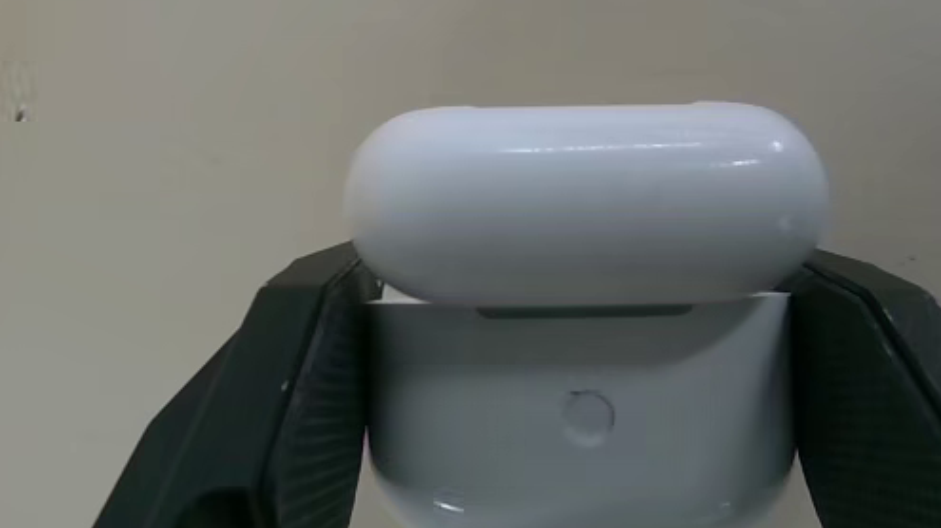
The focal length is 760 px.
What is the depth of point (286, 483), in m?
0.062
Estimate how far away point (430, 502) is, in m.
0.084
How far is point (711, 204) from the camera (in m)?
0.071
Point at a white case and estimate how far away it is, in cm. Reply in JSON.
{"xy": [584, 335], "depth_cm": 8.2}
